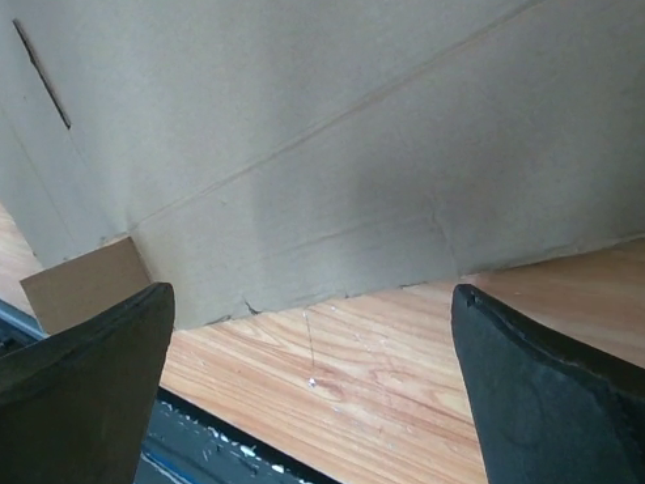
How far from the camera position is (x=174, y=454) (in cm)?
36.0

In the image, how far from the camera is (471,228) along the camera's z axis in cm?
14.8

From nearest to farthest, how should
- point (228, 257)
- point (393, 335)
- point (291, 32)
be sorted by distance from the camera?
point (291, 32) → point (393, 335) → point (228, 257)

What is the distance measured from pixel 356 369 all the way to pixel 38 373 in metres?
0.139

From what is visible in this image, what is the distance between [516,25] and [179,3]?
12.0 centimetres

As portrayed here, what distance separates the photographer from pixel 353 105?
0.507 ft

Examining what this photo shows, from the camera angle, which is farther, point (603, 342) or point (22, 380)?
point (603, 342)

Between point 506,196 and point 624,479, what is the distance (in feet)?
0.272

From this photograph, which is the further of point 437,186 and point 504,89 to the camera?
point 437,186

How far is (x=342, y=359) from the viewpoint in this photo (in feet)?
0.679

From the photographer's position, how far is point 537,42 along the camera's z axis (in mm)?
118

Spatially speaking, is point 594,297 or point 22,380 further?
point 594,297

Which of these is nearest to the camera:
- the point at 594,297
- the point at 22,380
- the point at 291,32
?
the point at 22,380

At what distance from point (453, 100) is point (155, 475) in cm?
36.8

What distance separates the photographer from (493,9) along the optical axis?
0.396 ft

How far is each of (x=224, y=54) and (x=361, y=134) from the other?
6.1 cm

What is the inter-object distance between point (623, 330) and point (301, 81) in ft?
0.385

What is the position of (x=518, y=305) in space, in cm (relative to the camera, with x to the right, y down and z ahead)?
(5.7, 1.8, 15.0)

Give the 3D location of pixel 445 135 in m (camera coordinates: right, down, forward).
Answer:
(0.034, -0.030, 0.141)

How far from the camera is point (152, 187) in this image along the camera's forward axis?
23.8 centimetres

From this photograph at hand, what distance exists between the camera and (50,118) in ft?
0.887

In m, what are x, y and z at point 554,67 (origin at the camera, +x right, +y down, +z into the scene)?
(0.054, -0.041, 0.118)

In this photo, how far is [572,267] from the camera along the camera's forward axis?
0.445 feet
